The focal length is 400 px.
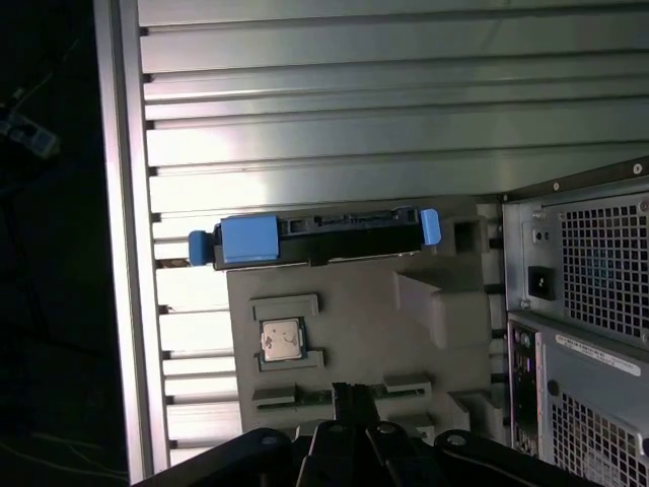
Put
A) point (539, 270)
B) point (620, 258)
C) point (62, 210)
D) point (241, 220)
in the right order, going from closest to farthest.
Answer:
point (241, 220)
point (620, 258)
point (539, 270)
point (62, 210)

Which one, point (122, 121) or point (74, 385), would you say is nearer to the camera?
point (122, 121)

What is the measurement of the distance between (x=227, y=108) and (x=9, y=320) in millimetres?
1178

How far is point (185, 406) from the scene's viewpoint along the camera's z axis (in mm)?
349

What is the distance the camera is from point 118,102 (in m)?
0.34

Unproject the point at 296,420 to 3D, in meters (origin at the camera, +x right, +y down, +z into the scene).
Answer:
(-0.024, 0.145, 0.337)

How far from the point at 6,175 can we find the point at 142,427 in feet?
3.70

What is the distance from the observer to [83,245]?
1131 millimetres

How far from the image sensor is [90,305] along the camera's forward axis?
1.14 meters

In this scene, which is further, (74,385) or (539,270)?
(74,385)

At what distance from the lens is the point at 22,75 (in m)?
1.12

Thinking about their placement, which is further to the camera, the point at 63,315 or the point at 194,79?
the point at 63,315

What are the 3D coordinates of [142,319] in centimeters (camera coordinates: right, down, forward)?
(-15.9, 6.1, 34.8)

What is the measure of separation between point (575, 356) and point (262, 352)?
0.740 ft

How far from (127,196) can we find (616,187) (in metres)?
0.35

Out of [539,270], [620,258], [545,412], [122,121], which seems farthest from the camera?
[122,121]

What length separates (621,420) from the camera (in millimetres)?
217

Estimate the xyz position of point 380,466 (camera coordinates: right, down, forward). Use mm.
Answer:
(13, 50, 92)

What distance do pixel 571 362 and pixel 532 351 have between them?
4.4 cm

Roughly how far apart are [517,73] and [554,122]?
5.4 centimetres

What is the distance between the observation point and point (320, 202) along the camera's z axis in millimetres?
347

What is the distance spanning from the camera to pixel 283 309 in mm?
333

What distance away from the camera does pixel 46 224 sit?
112.4cm
